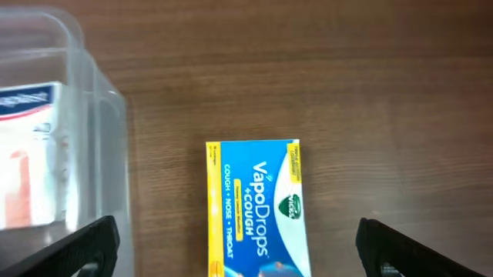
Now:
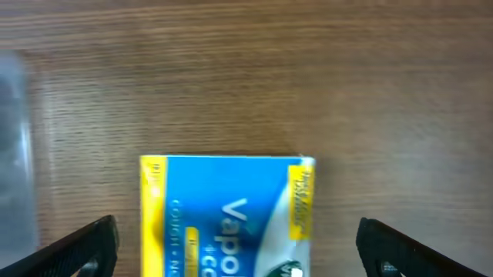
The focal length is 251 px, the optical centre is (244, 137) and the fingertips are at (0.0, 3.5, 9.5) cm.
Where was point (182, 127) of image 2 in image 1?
[220, 132]
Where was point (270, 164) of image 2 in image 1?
[277, 143]
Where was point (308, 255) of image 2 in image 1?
[301, 192]
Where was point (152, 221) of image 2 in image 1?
[214, 177]
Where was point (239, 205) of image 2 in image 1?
[262, 165]
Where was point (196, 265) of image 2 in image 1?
[241, 200]
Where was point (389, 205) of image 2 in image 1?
[343, 172]
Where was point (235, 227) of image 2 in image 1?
[261, 177]
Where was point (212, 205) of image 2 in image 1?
[248, 166]
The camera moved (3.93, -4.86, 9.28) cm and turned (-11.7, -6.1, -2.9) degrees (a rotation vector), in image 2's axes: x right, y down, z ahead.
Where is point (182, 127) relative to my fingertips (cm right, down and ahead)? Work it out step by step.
In image 1: (220, 132)
Lens distortion: small
With the camera's turn undone = (220, 132) rotated by (11.7, 6.1, 2.9) degrees = (248, 79)
Parallax in x = 248 - 182 = 66 px
Pixels from centre = 248 - 244 = 4 px
Depth = (focal length × move right - pixels from centre × move ahead) / parallax = (251 × 3.93 - 4 × 9.28) / 66 = (986.43 - 37.12) / 66 = 949.31 / 66 = 14.4 cm
Right of the camera = (x - centre x) × depth / focal length = (182 - 244) × 14.4 / 251 = -3.6 cm
Down from the camera = (y - centre y) × depth / focal length = (127 - 137) × 14.4 / 251 = -0.6 cm
From the fingertips = (right, down, depth) - fingertips = (-3.6, -0.6, 14.4) - (0.0, 3.5, 9.5) = (-3.6, -4.1, 4.9) cm
Is that point where the fingertips would close? no
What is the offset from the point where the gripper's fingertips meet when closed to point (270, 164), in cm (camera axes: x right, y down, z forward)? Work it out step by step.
In image 1: (277, 143)
Lens distortion: small
With the camera's turn undone = (277, 143) rotated by (11.7, 6.1, 2.9) degrees = (306, 93)
Parallax in y = 93 - 164 = -71 px
Pixels from centre = 93 - 137 = -44 px
Depth = (focal length × move down - pixels from centre × move ahead) / parallax = (251 × (-4.86) - (-44) × 9.28) / (-71) = (-1219.86 - (-408.32)) / (-71) = -811.54 / (-71) = 11.4 cm
Right of the camera = (x - centre x) × depth / focal length = (270 - 244) × 11.4 / 251 = 1.2 cm
Down from the camera = (y - centre y) × depth / focal length = (164 - 137) × 11.4 / 251 = 1.2 cm
From the fingertips = (right, down, depth) - fingertips = (1.2, 1.2, 11.4) - (0.0, 3.5, 9.5) = (1.2, -2.3, 1.9) cm
Is that point where the fingertips would close? no
